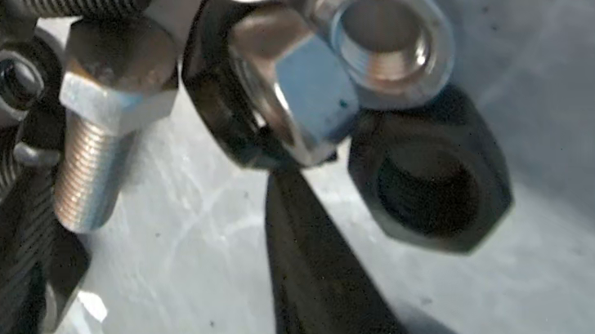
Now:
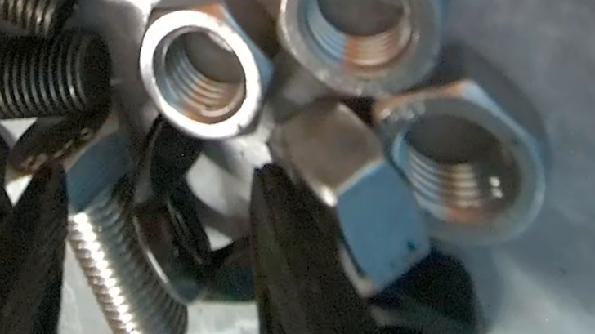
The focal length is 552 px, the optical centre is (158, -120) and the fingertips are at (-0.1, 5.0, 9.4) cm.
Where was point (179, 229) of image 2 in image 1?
[230, 94]
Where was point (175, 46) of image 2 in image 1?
out of view
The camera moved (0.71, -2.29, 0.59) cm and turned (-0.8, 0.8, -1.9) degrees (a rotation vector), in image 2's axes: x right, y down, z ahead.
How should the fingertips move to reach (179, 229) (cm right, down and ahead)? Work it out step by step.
Match in image 1: (230, 94)
Lens distortion: small
Corrected for the turn = (230, 94) rotated by (0.8, -0.8, 1.9) degrees = (215, 87)
Parallax in y = 87 - 229 = -142 px
Pixels from centre = 87 - (-120) = 207 px
Depth = (focal length * move down - pixels from centre * move ahead) / parallax = (552 * (-2.29) - 207 * 0.59) / (-142) = (-1264.08 - 122.13) / (-142) = -1386.21 / (-142) = 9.8 cm
Right of the camera ≈ 0.4 cm
Down from the camera ≈ 5.8 cm
Offset = (right, down, depth) - fingertips = (0.4, 5.8, 9.8) - (-0.1, 5.0, 9.4) = (0.5, 0.8, 0.4) cm
Would closing now pinch that exact spot? yes
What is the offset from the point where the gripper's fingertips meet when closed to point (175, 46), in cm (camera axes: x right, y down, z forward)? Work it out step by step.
Match in image 1: out of view, so can't triangulate
Depth ≈ 10.4 cm
Right of the camera ≈ 0.3 cm
Down from the camera ≈ 2.9 cm
Offset = (right, down, depth) - fingertips = (0.3, 2.9, 10.4) - (-0.1, 5.0, 9.4) = (0.4, -2.1, 1.0) cm
Would closing now pinch that exact spot? no
